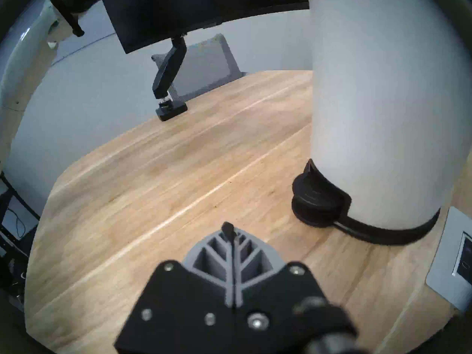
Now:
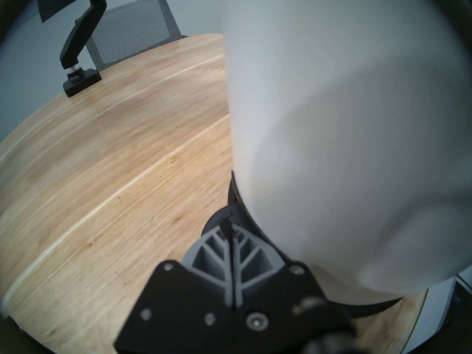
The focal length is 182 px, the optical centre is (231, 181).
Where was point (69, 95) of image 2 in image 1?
[162, 120]
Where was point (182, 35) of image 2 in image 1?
[242, 72]
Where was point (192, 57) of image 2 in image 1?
[259, 92]
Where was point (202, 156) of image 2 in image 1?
[282, 159]
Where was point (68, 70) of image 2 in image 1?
[160, 100]
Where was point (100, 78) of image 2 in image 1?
[186, 108]
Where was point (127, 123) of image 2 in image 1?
[222, 140]
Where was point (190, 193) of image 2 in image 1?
[277, 179]
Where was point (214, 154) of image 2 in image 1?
[290, 157]
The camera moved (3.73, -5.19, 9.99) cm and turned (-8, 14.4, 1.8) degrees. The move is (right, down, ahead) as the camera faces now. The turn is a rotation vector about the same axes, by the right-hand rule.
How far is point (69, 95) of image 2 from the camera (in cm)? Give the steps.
Same point in image 1: (162, 120)
Lens distortion: too large to triangulate
Depth by eye ≈ 36.9 cm
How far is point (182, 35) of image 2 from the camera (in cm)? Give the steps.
Same point in image 1: (242, 72)
Lens distortion: too large to triangulate
Depth by eye ≈ 85.6 cm
